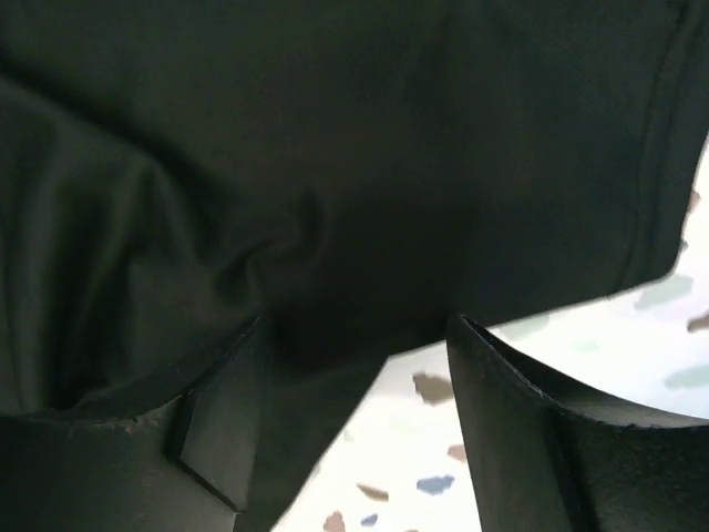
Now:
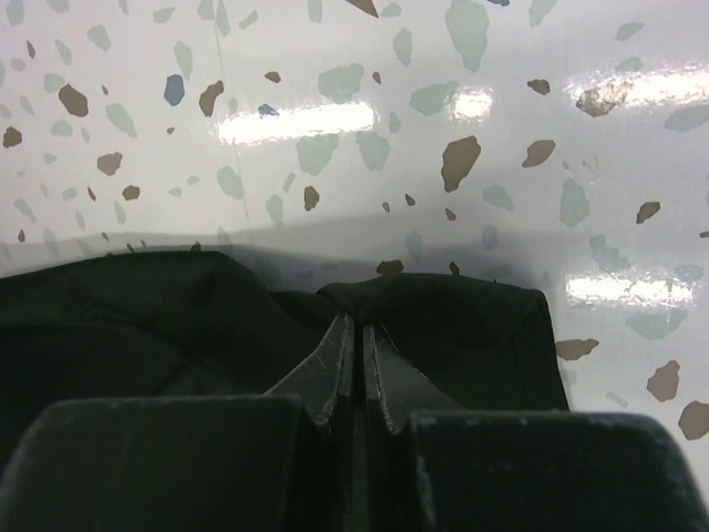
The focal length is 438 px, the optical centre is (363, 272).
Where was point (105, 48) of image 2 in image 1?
out of view
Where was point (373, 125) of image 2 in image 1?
out of view
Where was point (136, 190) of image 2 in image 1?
out of view
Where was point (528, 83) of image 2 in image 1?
out of view
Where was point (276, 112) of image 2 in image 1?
out of view
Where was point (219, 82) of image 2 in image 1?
out of view
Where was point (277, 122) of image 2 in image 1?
out of view
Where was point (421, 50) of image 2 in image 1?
out of view
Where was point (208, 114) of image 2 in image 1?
out of view
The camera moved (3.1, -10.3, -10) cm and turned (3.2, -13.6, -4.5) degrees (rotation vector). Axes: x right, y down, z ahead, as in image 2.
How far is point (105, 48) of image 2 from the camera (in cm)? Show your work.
Same point in image 1: out of view, so can't triangulate
Depth ~ 22.4 cm
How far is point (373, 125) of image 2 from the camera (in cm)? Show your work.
Same point in image 1: out of view, so can't triangulate
Depth ~ 19.4 cm
